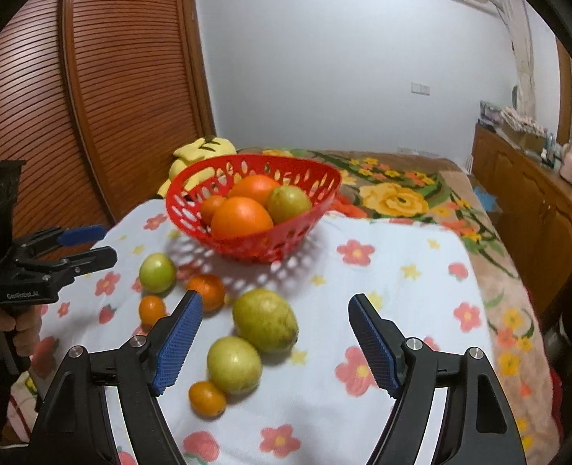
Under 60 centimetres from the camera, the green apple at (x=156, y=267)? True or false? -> True.
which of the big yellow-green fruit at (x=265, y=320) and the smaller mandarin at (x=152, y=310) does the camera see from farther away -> The smaller mandarin.
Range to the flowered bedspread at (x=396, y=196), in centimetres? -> The flowered bedspread at (x=396, y=196) sits about 94.5 centimetres away.
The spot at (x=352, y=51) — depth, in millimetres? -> About 1430 millimetres.
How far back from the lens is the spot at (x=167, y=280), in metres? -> The depth is 0.271 metres.
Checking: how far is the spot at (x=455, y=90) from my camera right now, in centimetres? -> Looks like 132.2 centimetres.
